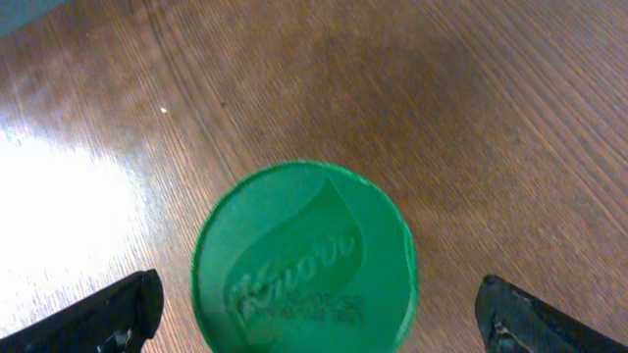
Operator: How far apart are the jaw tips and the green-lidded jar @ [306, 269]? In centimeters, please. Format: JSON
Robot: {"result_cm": 1.0}
